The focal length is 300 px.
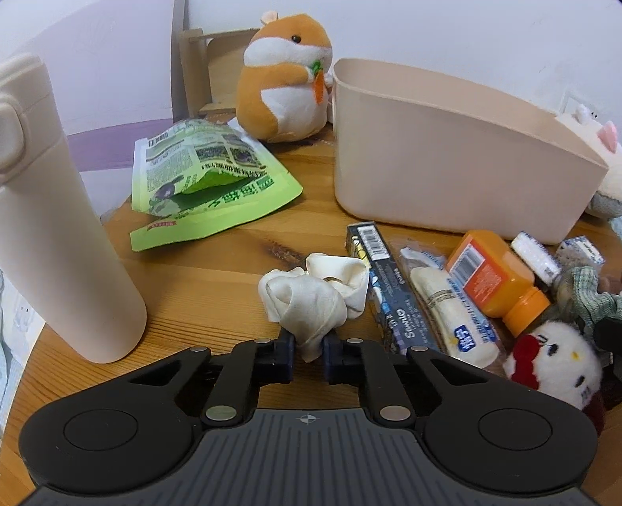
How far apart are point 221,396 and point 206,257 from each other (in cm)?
17.5

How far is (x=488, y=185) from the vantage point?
0.665 feet

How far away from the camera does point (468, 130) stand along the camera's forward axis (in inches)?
6.74

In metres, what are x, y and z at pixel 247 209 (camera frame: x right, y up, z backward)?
(-0.058, 0.040, -0.263)

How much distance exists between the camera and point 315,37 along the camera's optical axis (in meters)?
0.274

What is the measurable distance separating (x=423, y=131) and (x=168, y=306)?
21.7cm

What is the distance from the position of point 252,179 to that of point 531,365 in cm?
28.8

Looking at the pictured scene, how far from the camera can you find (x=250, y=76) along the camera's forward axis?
0.937ft

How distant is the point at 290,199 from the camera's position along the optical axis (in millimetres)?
265

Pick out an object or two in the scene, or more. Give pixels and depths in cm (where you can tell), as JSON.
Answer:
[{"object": "white plush", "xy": [555, 360]}, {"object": "cream scrunchie", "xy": [315, 298], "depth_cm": 12.7}, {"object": "wooden table", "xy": [214, 275], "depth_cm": 21.4}]

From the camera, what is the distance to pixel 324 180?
31.2cm

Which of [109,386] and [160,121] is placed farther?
[160,121]

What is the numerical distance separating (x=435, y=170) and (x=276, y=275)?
0.487 ft

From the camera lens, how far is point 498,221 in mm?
230

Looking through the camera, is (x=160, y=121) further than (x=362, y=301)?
Yes

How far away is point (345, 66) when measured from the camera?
0.300 m

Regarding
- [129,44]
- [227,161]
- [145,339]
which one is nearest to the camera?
[145,339]

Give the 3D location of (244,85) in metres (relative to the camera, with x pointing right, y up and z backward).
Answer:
(-0.076, 0.192, -0.293)
